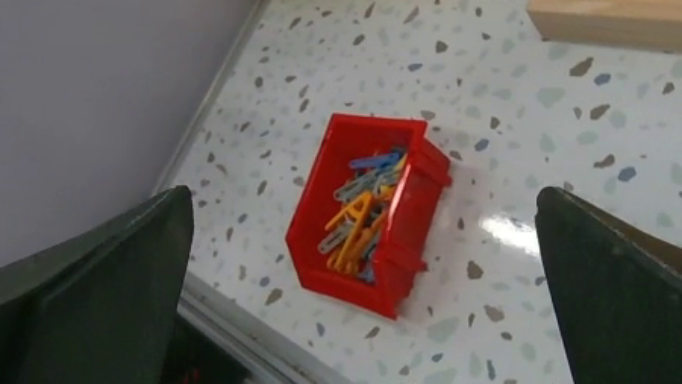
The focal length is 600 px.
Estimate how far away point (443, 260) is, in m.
0.577
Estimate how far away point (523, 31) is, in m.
0.641
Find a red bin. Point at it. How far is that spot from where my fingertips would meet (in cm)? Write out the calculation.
Where the fingertips would meet: pixel (364, 198), depth ≈ 14.9 cm
Red bin: pixel (352, 135), depth ≈ 62.9 cm
Forward = object depth - fingertip depth = 62.9 - 14.9 = 48.0 cm
Right of the fingertips ≈ -1.7 cm
Down from the fingertips ≈ -0.8 cm
Straight-line distance = sqrt(forward^2 + right^2 + down^2) = sqrt(48.0^2 + (-1.7)^2 + (-0.8)^2) = 48.0 cm
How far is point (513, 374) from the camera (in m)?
0.494
